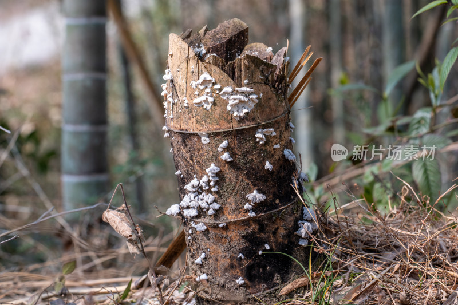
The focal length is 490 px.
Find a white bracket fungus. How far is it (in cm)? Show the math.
Position in the image: (239, 100)
Endpoints: (219, 93), (253, 106)
Apparent span = sqrt((253 - 219)^2 + (106 - 93)^2) = 36 px
Actual span: about 3.4 cm
Distance = focal length * actual span / apparent span = 490 * 3.4 / 36 = 46.3 cm
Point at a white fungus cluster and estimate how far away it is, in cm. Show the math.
Position in the image: (200, 195)
Endpoints: (189, 217), (215, 165)
Apparent span = sqrt((215 - 189)^2 + (217 - 165)^2) = 58 px
Actual span: about 5.6 cm
Distance = focal length * actual span / apparent span = 490 * 5.6 / 58 = 47.3 cm
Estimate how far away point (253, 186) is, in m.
0.469
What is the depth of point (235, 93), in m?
0.456
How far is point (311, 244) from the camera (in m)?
0.501
